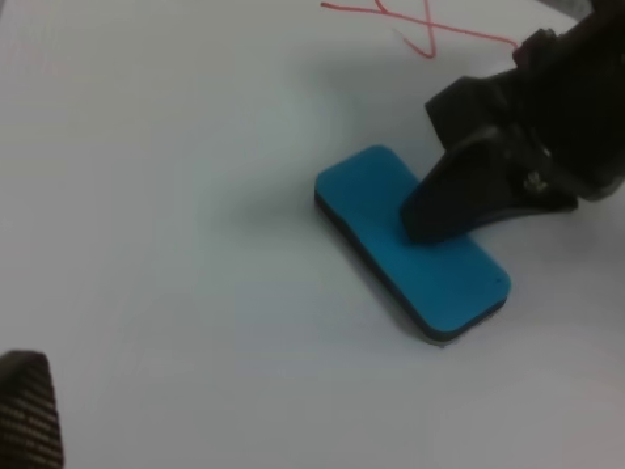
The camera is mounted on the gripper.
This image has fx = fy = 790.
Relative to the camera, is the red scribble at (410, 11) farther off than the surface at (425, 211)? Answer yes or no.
Yes

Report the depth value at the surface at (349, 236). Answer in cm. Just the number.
41

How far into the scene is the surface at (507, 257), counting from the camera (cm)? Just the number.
41

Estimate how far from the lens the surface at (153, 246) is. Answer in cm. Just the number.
41

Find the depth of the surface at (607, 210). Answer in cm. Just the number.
43

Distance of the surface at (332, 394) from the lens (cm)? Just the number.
38

